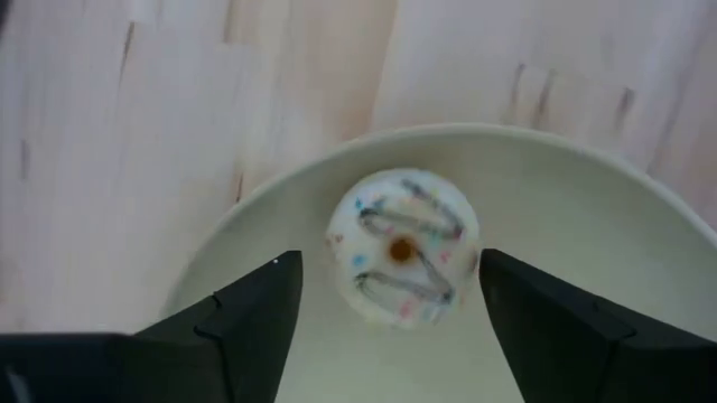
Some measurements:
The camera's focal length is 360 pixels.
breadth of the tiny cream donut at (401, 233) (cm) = 4.5
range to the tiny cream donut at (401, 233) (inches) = 4.2
